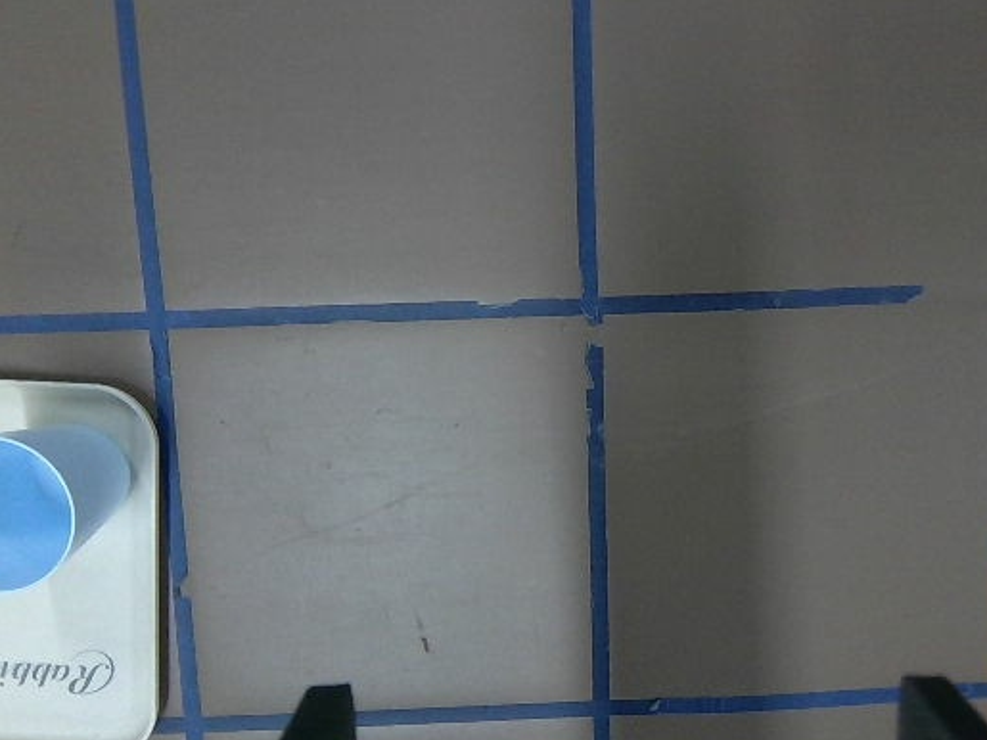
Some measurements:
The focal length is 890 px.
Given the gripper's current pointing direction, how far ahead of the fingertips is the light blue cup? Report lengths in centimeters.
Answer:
32.1 centimetres.
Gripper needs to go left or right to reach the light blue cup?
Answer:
Left.
